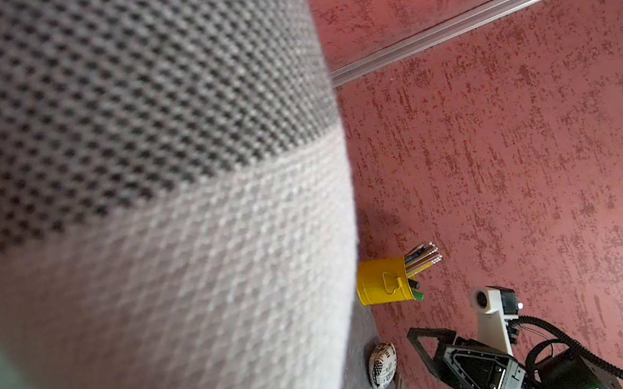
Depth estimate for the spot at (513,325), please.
22.9 inches.

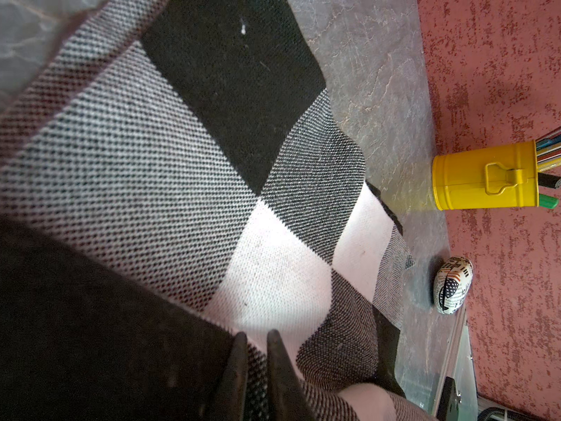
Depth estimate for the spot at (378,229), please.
8.5 inches.

